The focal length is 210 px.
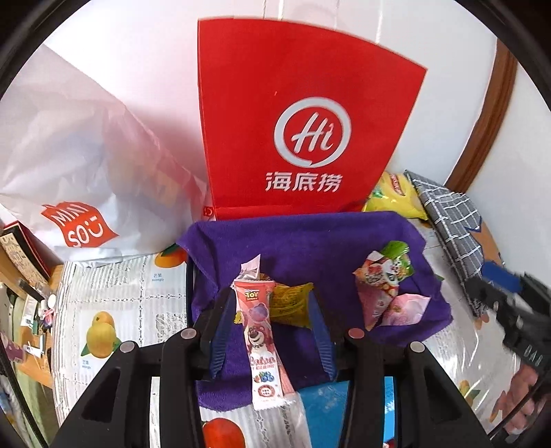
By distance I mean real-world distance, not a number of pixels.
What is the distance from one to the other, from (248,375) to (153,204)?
0.691 ft

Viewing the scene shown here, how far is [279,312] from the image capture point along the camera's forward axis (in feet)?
0.650

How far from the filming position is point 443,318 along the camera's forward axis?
20.8 cm

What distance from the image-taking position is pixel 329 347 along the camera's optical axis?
0.075 meters

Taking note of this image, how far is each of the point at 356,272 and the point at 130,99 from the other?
37.9 cm

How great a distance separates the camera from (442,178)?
473 mm

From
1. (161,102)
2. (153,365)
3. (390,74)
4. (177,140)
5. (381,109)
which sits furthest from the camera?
(177,140)

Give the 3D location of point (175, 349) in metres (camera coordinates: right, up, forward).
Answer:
(-0.036, -0.041, 0.065)

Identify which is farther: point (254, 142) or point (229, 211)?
point (229, 211)

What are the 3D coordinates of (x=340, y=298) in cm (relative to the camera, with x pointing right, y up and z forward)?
(8.8, -7.6, 25.4)

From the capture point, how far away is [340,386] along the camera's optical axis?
14.4 cm

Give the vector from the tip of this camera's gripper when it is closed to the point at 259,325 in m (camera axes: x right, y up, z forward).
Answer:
(-0.010, -0.038, 0.040)

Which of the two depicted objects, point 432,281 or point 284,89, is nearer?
point 284,89

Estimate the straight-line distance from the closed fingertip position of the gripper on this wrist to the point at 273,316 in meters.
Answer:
0.080

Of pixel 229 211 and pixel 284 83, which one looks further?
pixel 229 211

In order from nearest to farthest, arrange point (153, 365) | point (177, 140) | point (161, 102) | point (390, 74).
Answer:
point (153, 365), point (390, 74), point (161, 102), point (177, 140)

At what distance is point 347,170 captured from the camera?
240 millimetres

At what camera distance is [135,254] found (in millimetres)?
250

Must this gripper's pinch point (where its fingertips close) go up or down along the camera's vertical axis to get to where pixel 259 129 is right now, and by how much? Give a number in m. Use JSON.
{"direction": "up", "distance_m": 0.142}

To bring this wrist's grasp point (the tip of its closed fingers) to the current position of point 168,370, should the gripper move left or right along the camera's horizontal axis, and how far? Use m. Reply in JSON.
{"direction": "left", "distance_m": 0.034}

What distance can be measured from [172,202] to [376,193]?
31.4 centimetres

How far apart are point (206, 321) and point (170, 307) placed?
0.575ft

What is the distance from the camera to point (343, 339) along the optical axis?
0.244 feet

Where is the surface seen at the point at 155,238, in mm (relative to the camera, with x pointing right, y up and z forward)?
(-145, 1, 236)

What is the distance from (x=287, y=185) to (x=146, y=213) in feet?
0.550

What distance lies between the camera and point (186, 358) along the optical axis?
6.2 centimetres

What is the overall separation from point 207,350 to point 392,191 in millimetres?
389
